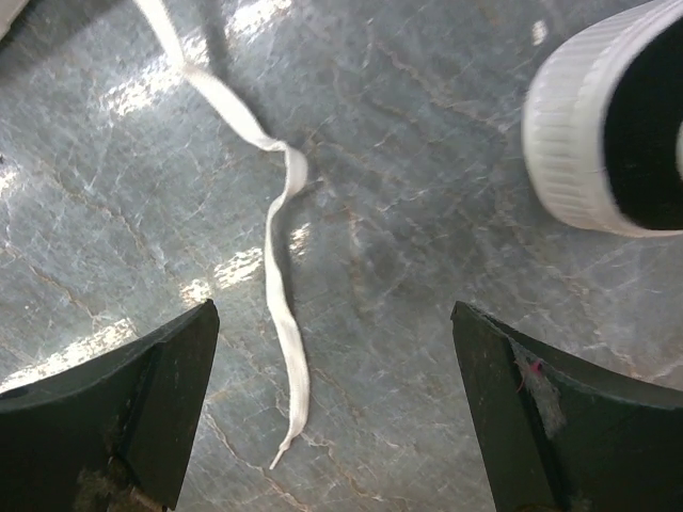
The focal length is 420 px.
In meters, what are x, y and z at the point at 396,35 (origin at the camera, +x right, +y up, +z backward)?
(0.022, 0.086, -0.162)

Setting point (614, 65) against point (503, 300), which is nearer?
point (614, 65)

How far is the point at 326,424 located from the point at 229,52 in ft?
0.599

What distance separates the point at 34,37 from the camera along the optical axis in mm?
168

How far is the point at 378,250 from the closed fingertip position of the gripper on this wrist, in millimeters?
51

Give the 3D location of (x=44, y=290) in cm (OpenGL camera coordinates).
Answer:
(-14.6, -1.7, -20.4)

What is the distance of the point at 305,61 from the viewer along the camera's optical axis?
166mm

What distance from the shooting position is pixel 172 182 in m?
0.184

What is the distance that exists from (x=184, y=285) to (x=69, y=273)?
0.057 meters

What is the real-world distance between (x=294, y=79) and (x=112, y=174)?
0.298 feet

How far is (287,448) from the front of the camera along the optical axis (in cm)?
22.5

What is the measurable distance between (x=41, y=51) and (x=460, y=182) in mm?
182

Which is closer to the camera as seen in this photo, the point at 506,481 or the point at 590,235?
the point at 506,481

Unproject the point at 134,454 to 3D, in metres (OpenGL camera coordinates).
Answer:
(-0.044, -0.043, -0.089)

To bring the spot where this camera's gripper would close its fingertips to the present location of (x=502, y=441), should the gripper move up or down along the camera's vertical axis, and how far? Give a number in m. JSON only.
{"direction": "down", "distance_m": 0.026}

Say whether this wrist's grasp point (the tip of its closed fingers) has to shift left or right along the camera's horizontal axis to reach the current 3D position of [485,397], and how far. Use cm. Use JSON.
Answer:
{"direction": "right", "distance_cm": 4.3}

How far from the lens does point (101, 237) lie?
0.635 ft

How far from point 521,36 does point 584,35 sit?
2.4 centimetres

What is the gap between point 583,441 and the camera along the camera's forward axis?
7.1cm

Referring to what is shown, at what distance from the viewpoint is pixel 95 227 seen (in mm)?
192

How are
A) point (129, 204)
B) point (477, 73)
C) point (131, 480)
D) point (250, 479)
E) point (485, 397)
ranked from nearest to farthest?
point (131, 480)
point (485, 397)
point (477, 73)
point (129, 204)
point (250, 479)

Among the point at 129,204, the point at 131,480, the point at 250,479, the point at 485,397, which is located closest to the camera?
the point at 131,480

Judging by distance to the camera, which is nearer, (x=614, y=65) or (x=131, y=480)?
(x=131, y=480)

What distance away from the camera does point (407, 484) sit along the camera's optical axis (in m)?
0.231

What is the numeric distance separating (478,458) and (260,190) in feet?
0.590

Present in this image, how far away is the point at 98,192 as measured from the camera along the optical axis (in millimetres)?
187

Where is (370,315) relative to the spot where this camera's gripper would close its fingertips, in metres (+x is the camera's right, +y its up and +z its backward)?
(0.017, -0.007, -0.050)
